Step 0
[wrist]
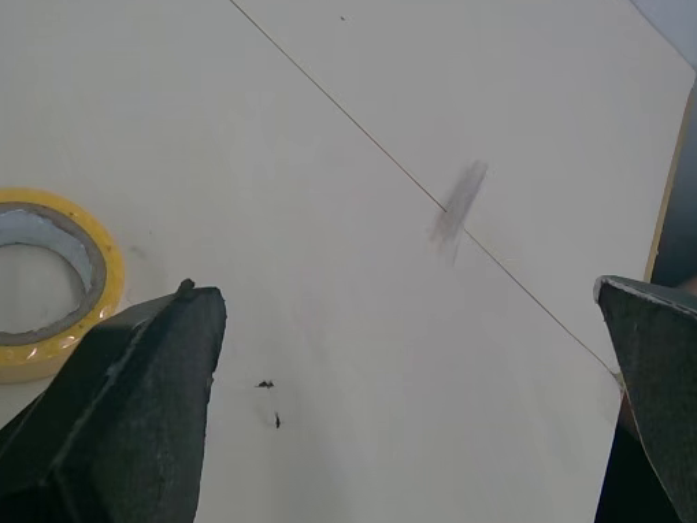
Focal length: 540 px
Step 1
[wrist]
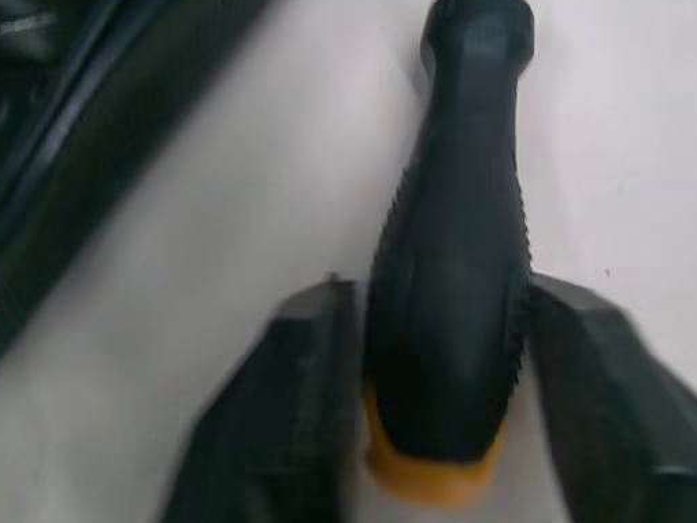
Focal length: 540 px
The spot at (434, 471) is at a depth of 8.0 cm.
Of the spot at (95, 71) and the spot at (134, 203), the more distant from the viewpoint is the spot at (134, 203).
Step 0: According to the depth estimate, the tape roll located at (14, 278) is 15.2 cm from the camera.
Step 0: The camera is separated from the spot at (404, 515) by 17.7 cm.
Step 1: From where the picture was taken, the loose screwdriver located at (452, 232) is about 8.5 cm away.
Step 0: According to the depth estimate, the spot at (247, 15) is 24.1 cm from the camera.
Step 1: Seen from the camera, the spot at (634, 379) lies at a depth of 6.3 cm.
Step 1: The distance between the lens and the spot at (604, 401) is 6.4 cm.
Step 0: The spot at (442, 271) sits 23.3 cm from the camera.
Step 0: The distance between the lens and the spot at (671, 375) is 7.5 cm.
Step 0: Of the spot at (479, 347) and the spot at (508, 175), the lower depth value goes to the spot at (479, 347).
